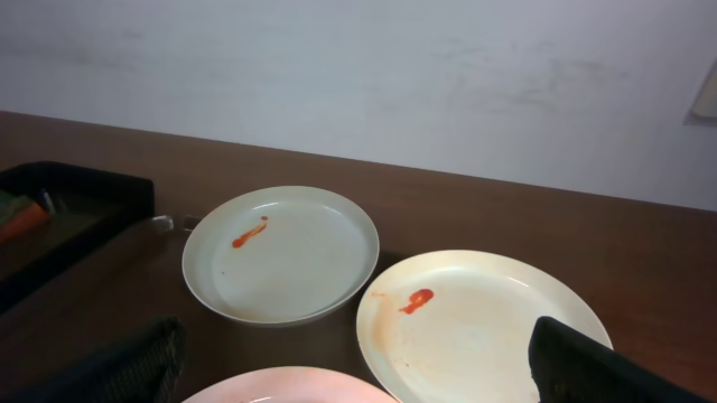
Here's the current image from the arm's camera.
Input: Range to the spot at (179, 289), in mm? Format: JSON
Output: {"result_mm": 334}
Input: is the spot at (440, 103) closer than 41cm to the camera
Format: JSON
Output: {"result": false}
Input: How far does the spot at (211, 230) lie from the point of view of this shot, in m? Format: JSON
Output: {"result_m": 0.376}
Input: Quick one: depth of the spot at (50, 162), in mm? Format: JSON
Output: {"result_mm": 452}
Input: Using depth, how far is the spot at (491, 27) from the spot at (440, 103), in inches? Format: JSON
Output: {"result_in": 4.9}
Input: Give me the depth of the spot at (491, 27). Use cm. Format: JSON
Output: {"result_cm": 50.5}
